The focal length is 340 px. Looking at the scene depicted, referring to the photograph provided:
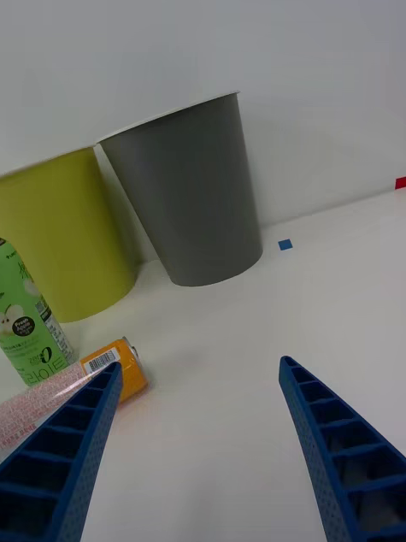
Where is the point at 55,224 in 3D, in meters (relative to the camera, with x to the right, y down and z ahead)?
(-0.200, -0.063, 0.450)

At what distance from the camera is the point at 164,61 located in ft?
1.66

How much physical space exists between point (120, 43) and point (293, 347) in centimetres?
49.8

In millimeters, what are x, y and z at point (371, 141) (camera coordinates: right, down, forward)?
(281, -216, 557)

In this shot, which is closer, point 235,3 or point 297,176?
point 235,3

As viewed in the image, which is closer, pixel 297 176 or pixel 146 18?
pixel 146 18

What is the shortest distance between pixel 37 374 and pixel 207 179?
299mm

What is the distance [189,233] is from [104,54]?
314 mm

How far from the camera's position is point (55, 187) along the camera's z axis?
0.44m

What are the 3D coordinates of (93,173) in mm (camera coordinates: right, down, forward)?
(-159, -141, 485)

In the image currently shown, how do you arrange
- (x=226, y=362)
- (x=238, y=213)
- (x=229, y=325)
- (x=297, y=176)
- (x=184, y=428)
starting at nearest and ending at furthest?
(x=184, y=428) → (x=226, y=362) → (x=229, y=325) → (x=238, y=213) → (x=297, y=176)

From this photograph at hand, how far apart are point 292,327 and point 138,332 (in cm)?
19.1

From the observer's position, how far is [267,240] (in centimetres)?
56.1

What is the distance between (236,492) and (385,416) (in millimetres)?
111

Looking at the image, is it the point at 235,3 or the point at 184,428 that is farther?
the point at 235,3

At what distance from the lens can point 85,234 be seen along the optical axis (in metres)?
0.48

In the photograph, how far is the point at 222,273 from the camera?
0.47 m

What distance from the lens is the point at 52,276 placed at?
0.48 metres

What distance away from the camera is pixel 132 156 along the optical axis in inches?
15.81

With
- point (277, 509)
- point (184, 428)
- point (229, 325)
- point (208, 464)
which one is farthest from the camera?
point (229, 325)

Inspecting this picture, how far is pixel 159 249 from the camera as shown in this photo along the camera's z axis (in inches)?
19.34

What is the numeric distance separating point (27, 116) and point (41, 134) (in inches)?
1.27

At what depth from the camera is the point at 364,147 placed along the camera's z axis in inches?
22.11
